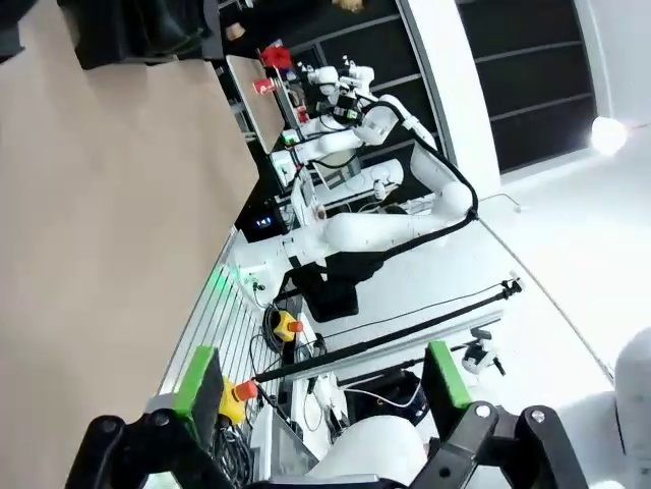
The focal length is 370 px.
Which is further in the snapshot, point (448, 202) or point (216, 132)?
point (448, 202)

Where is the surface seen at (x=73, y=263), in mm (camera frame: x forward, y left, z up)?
(314, 254, -13)

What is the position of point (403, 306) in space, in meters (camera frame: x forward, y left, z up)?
(3.726, -0.810, -0.576)

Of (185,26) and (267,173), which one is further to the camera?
(267,173)

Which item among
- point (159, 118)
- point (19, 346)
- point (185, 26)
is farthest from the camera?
point (159, 118)

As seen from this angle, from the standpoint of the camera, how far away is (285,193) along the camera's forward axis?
87.90 inches

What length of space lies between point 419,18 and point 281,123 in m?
2.58

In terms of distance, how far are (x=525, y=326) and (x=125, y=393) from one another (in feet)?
10.73

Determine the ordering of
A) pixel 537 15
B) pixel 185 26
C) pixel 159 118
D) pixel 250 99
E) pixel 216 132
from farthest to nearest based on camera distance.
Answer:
pixel 537 15
pixel 250 99
pixel 216 132
pixel 159 118
pixel 185 26

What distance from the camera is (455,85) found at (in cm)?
427.2

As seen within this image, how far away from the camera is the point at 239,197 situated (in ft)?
2.96

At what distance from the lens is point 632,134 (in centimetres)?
421.8

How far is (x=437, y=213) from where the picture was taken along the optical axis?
1002 millimetres

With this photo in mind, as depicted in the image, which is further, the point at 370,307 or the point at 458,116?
the point at 458,116

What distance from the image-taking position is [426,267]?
4.09 metres

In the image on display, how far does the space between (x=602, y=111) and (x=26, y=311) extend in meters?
6.28

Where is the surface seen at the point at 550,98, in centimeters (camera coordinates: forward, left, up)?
(420.4, -317.9, 213.4)

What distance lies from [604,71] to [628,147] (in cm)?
129.9

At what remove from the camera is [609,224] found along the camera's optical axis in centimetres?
330.4

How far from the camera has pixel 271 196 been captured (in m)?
2.17

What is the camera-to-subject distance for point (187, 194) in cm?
62.3

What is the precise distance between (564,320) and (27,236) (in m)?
3.48

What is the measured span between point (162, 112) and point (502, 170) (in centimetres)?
519.4
